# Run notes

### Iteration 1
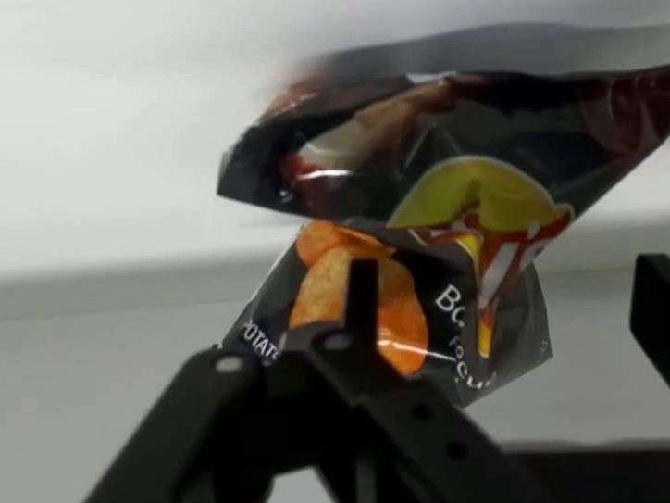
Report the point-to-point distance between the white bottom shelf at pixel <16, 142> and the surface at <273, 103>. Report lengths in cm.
Around 9 cm.

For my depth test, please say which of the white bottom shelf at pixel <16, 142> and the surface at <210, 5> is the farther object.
The more distant is the white bottom shelf at pixel <16, 142>.

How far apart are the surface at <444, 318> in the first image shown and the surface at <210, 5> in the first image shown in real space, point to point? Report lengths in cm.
Looks like 10 cm.


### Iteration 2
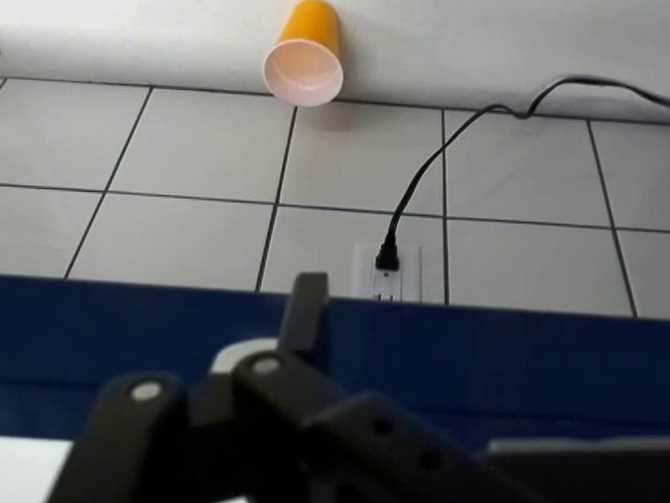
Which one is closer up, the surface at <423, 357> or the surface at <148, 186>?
the surface at <423, 357>

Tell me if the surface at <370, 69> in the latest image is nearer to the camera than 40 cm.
no

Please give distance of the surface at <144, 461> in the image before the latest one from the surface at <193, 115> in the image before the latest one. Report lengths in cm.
The distance is about 13 cm.

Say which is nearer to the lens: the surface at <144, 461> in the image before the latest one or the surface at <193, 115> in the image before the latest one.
The surface at <144, 461> in the image before the latest one is in front.

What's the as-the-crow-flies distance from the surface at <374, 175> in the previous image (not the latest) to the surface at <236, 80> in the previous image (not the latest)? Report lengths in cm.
Roughly 6 cm.

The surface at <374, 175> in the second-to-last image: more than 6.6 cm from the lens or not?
yes

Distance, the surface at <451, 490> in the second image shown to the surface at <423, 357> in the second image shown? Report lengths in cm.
Straight line: 20 cm.

